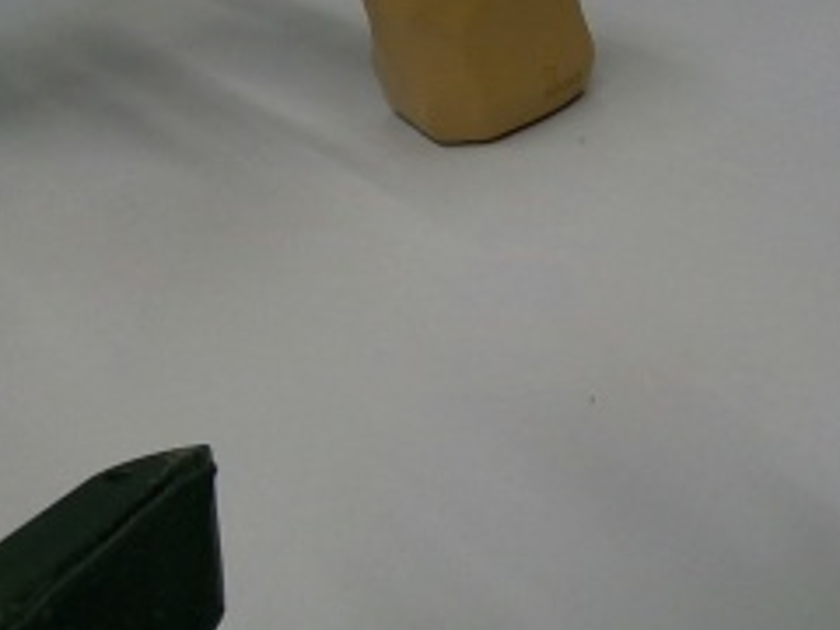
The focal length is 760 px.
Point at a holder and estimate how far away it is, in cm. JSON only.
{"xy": [477, 64], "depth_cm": 26.5}
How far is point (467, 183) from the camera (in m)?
0.270
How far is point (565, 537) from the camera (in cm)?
17.2
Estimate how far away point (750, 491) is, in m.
0.173
